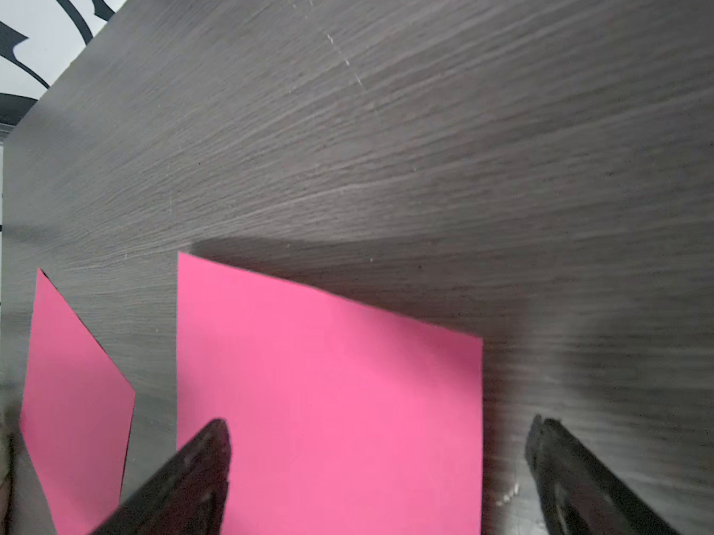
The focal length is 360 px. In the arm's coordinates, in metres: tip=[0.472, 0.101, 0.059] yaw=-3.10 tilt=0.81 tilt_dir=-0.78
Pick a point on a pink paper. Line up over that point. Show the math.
Pink paper: at (343, 390)
Going straight down, the gripper lands at: (462, 392)
Offset right in the picture ≈ -0.056 m
Offset up in the picture ≈ -0.009 m
Picture right, in the arm's axes = (cos(yaw), sin(yaw)) = (cos(-3.10), sin(-3.10)) = (-0.999, -0.042)
Picture up, in the arm's axes = (-sin(yaw), cos(yaw)) = (0.042, -0.999)
Move = offset right × picture right + offset up × picture up = -0.056 × (-0.999, -0.042) + (-0.009) × (0.042, -0.999) = (0.056, 0.011) m
Target = tip + move = (0.472, 0.101) + (0.056, 0.011) = (0.528, 0.112) m
Distance to move = √(0.056² + 0.011²) = 0.057 m
Lined up before moving (within 0.02 m)? 0.057 ≥ 0.02, so no
